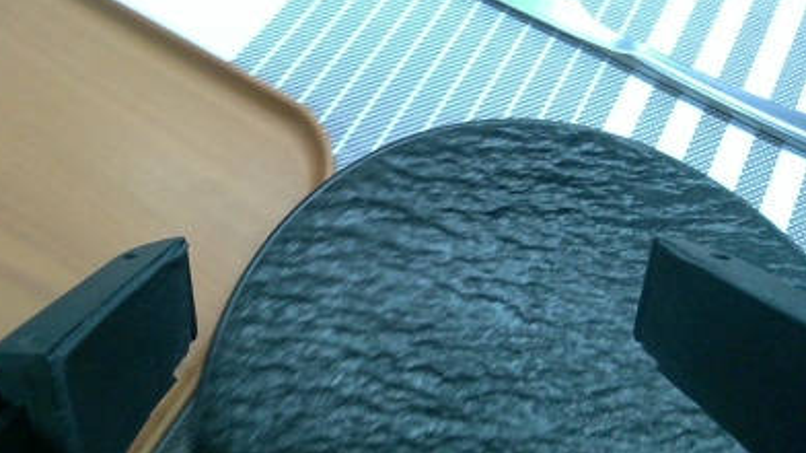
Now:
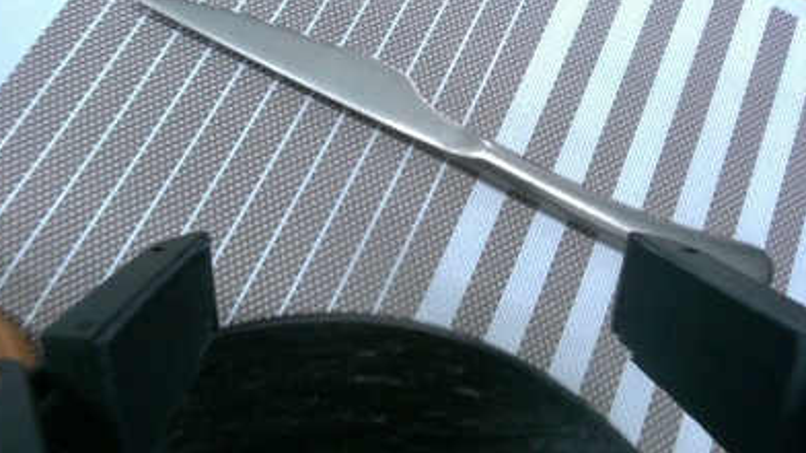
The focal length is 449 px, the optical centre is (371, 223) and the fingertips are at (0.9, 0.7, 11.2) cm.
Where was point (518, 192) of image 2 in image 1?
[666, 83]
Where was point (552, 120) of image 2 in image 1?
[691, 34]
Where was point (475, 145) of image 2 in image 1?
[632, 48]
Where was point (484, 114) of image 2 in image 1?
[637, 26]
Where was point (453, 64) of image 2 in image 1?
out of view
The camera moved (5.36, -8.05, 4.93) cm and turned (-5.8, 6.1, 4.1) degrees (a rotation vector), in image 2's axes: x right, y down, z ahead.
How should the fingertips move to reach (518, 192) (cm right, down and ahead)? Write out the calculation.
Same point in image 1: (666, 83)
Lens distortion: small
Corrected for the turn = (666, 83) rotated by (5.8, -6.1, -4.1) degrees = (600, 23)
Disparity in y = 23 - 192 = -169 px
Pixels from centre = 23 - 223 = -200 px
Depth = (focal length * move down - pixels from centre * move ahead) / disparity = (449 * (-8.05) - (-200) * 4.93) / (-169) = (-3614.45 - (-986)) / (-169) = -2628.45 / (-169) = 15.6 cm
Right of the camera = (x - centre x) * depth / focal length = (518 - 371) * 15.6 / 449 = 5.1 cm
Down from the camera = (y - centre y) * depth / focal length = (192 - 223) * 15.6 / 449 = -1.1 cm
From the fingertips = (right, down, depth) - fingertips = (5.1, -1.1, 15.6) - (0.9, 0.7, 11.2) = (4.2, -1.8, 4.4) cm
Between the fingers? no
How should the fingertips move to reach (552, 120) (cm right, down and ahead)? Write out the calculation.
Same point in image 1: (691, 34)
Lens distortion: small
Corrected for the turn = (691, 34) rotated by (5.8, -6.1, -4.1) degrees = (622, -28)
Disparity in y = -28 - 120 = -148 px
Pixels from centre = -28 - 223 = -251 px
Depth = (focal length * move down - pixels from centre * move ahead) / disparity = (449 * (-8.05) - (-251) * 4.93) / (-148) = (-3614.45 - (-1237.43)) / (-148) = -2377.02 / (-148) = 16.1 cm
Right of the camera = (x - centre x) * depth / focal length = (552 - 371) * 16.1 / 449 = 6.5 cm
Down from the camera = (y - centre y) * depth / focal length = (120 - 223) * 16.1 / 449 = -3.7 cm
From the fingertips = (right, down, depth) - fingertips = (6.5, -3.7, 16.1) - (0.9, 0.7, 11.2) = (5.6, -4.4, 4.9) cm
Between the fingers? no
